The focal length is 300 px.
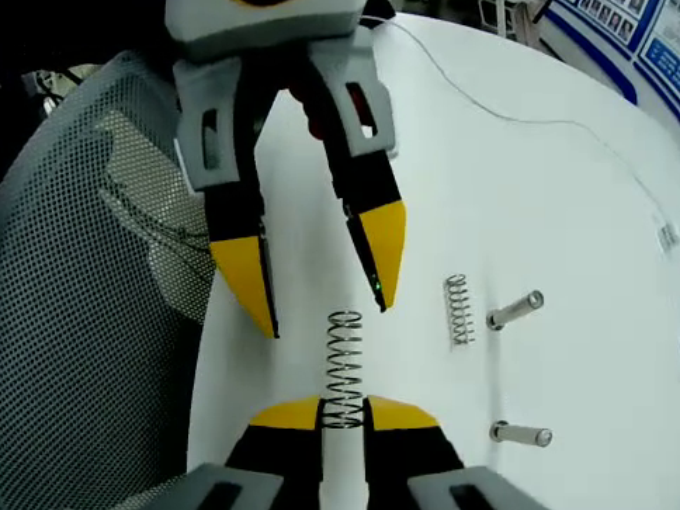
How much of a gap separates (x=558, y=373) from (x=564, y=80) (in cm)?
60.9

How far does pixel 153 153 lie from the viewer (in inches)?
7.35

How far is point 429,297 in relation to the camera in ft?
0.71

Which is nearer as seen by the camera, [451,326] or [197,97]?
[197,97]

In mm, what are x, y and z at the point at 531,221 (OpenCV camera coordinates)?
(190, -34, 250)

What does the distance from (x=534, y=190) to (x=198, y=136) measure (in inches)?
12.42

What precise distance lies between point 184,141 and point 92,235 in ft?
0.38

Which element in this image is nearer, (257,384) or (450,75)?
(257,384)

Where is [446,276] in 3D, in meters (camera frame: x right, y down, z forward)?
(0.084, 0.017, 0.224)

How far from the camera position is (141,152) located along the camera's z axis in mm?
177

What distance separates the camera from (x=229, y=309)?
21.0 centimetres

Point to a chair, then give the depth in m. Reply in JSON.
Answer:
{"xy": [100, 262], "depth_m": 0.153}

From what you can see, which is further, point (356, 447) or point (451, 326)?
point (451, 326)

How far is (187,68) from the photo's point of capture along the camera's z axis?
9.8 centimetres

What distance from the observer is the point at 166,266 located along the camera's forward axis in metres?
0.20

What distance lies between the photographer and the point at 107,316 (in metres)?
0.15

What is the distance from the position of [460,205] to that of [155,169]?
261 millimetres

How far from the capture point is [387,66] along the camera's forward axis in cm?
36.0
